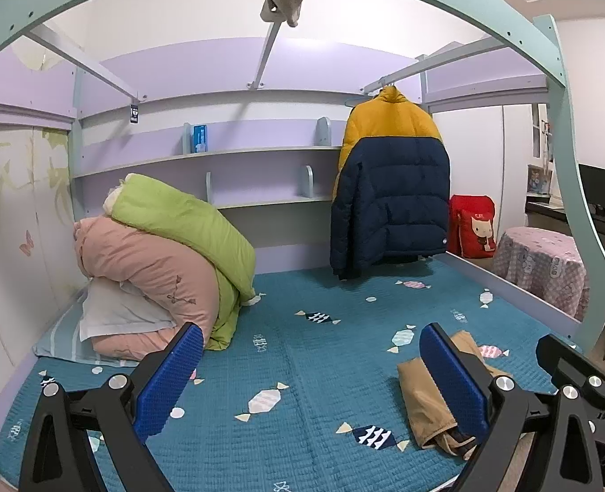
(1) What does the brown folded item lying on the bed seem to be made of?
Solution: Fabric
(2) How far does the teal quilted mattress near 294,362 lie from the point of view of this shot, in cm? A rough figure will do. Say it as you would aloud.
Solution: seventy-six centimetres
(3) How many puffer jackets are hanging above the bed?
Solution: One
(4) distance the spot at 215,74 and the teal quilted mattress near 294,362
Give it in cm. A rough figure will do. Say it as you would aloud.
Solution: one hundred thirty-eight centimetres
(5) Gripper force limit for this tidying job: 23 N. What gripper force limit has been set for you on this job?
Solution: 23 N
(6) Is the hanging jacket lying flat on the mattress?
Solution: No
